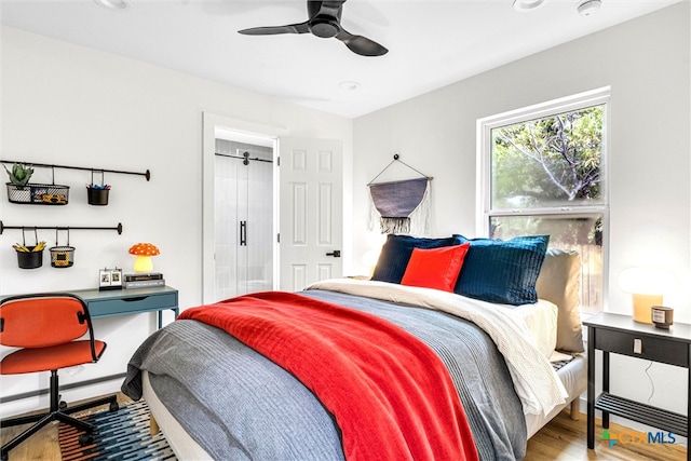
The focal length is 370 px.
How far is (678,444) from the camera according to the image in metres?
2.07

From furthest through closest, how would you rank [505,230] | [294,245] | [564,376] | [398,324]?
[294,245]
[505,230]
[564,376]
[398,324]

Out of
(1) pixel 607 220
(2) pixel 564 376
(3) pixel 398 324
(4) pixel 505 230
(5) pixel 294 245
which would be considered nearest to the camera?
(3) pixel 398 324

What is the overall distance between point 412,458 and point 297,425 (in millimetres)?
339

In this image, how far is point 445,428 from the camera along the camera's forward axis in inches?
48.1

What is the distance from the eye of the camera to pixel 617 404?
2105 mm

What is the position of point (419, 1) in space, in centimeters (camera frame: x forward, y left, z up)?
(214, -43, 132)

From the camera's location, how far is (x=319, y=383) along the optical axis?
1.14 m

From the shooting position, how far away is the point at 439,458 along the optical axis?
1.14 metres

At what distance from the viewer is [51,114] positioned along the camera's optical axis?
2582 mm

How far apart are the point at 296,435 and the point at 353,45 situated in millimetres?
2036

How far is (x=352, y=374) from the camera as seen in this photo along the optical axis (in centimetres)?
113

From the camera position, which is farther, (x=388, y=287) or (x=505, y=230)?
(x=505, y=230)

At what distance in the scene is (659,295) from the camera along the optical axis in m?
2.04

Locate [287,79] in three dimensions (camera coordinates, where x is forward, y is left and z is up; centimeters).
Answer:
(326, 51, 132)

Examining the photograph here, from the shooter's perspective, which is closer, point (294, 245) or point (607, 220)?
point (607, 220)

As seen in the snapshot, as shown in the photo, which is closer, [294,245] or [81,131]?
[81,131]

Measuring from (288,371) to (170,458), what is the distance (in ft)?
3.97

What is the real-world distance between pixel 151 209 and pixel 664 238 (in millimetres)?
3527

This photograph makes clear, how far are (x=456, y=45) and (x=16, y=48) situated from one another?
2.97 metres

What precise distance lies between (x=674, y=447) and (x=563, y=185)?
1671 millimetres

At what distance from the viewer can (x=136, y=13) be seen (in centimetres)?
229

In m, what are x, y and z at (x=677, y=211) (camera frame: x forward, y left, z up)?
(2.12, -1.89, 0.11)
